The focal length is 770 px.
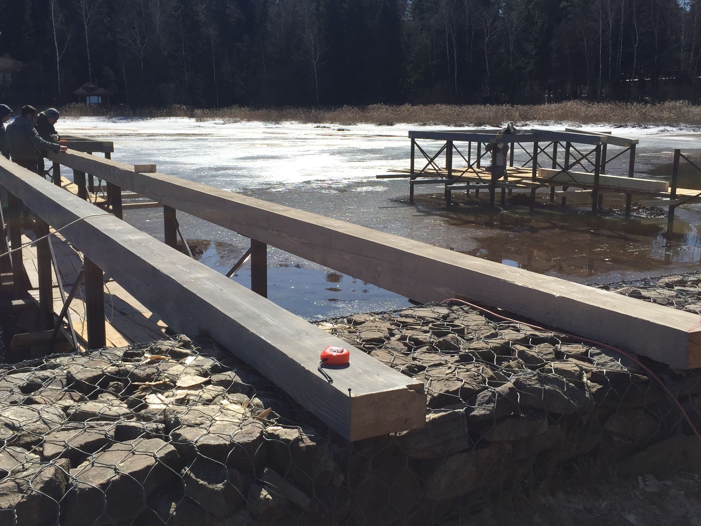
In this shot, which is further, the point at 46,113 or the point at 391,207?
the point at 391,207

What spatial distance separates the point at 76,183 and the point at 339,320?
9.50 m

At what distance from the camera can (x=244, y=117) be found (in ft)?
167

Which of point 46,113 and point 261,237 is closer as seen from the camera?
point 261,237

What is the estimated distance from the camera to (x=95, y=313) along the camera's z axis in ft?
18.2

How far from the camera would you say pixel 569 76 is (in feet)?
206

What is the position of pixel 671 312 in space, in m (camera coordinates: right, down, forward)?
(1.36, 0.21, 3.32)

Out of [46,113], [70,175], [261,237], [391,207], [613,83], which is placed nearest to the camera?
[261,237]

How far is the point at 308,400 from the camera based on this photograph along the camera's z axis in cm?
252

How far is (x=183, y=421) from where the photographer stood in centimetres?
245

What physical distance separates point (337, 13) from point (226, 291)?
67148mm

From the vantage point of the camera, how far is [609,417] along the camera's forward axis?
309 centimetres

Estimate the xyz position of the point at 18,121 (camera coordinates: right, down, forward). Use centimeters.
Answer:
(-433, -184, 986)

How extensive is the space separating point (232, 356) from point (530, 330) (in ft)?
4.45

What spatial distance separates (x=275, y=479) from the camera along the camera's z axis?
2318 millimetres

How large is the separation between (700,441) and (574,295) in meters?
0.79

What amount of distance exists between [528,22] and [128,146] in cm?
4757

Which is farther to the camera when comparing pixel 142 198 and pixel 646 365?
pixel 142 198

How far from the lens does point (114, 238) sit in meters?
4.38

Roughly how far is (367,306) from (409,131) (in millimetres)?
8848

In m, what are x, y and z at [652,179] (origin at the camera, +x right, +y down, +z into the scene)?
(5.59, -1.55, 14.39)

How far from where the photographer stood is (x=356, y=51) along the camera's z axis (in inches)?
2612

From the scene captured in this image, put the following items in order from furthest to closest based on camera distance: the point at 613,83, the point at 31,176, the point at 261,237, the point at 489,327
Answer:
the point at 613,83 > the point at 31,176 > the point at 261,237 > the point at 489,327
